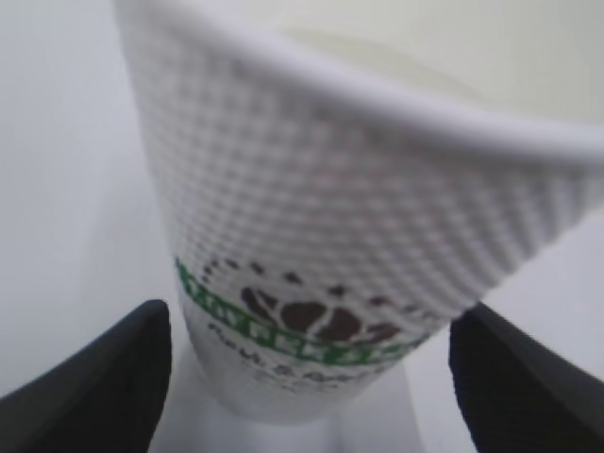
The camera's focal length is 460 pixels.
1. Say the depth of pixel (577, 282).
Pixel (577, 282) appears at a camera distance of 0.249 m.
